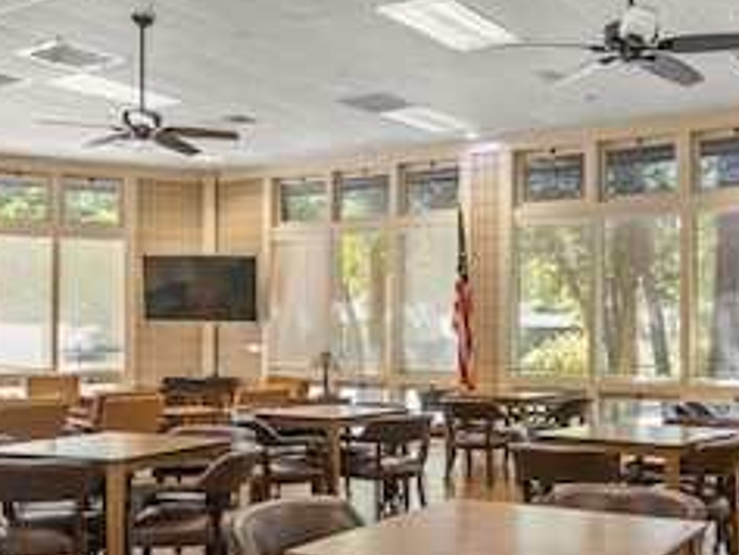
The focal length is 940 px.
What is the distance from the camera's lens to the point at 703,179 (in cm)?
992

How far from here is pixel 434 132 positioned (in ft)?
36.5

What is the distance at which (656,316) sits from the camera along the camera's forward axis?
10119 mm

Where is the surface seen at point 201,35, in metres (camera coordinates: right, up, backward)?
(-1.27, 1.87, -7.75)

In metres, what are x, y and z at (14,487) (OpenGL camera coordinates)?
(-1.66, -1.02, -4.66)

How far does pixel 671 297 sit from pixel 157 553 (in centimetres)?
624

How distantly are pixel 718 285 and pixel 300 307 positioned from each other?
5.84 m

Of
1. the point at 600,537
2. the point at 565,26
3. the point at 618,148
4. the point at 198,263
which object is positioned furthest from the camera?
the point at 198,263

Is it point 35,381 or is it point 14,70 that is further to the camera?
point 35,381

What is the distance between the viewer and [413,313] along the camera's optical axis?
1207cm

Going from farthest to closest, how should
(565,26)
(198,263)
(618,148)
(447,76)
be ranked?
1. (198,263)
2. (618,148)
3. (447,76)
4. (565,26)

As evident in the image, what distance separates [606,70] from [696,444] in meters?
4.31

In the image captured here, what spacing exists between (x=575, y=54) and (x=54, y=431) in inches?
211

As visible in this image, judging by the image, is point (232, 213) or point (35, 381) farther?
point (232, 213)

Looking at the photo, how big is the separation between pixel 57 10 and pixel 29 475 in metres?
3.89

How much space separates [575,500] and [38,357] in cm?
1099

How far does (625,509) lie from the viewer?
3298 millimetres

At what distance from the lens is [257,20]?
7334 mm

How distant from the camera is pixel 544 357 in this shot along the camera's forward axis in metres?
10.9

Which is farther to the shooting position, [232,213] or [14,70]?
[232,213]

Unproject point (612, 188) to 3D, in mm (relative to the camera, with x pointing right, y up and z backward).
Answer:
(2811, 1001, -10585)

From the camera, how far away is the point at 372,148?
12175 mm

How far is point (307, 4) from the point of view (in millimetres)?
6956
